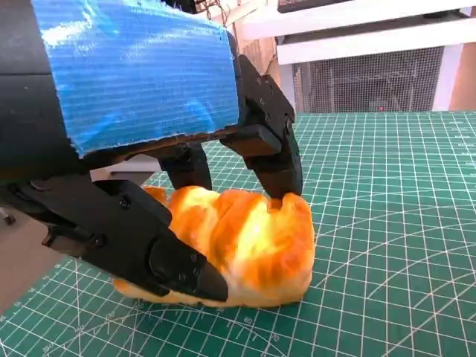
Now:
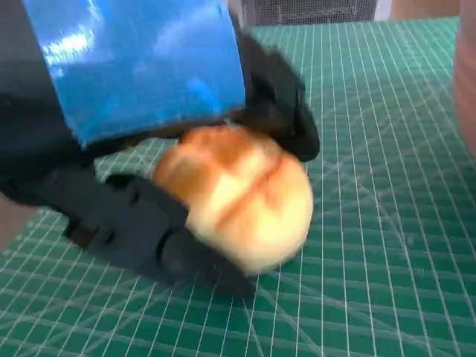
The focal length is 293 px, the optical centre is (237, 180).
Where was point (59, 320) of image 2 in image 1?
out of view
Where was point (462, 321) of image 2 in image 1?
out of view
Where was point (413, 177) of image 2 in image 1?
out of view
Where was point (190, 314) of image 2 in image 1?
out of view
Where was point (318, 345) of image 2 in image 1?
out of view
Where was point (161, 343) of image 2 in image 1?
out of view
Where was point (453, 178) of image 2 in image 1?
out of view
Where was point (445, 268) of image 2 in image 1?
out of view
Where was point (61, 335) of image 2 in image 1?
out of view
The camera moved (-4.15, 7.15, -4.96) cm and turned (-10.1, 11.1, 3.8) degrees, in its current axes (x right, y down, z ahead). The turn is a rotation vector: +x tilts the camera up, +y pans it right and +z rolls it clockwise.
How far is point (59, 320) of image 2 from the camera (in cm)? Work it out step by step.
Match in image 1: out of view, so can't triangulate
Depth by eye: about 12.6 cm
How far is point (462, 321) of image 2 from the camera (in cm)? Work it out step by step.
Match in image 1: out of view, so can't triangulate
Depth by eye: about 10.9 cm
